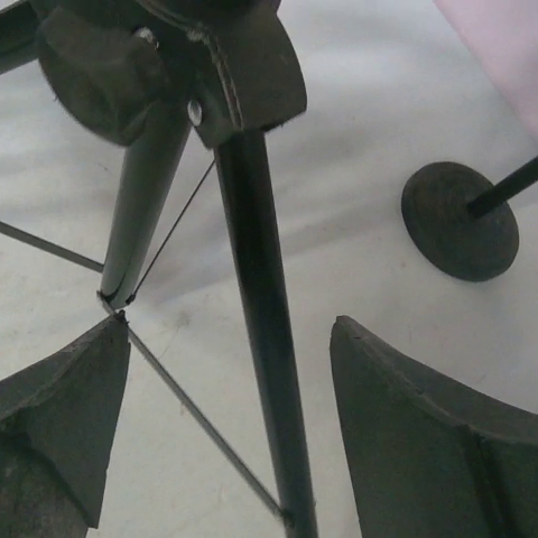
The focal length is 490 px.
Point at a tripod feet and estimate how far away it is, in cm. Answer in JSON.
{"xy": [469, 246], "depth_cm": 39.7}
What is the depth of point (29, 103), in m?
0.34
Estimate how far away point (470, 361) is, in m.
0.37
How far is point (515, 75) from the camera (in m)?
0.51
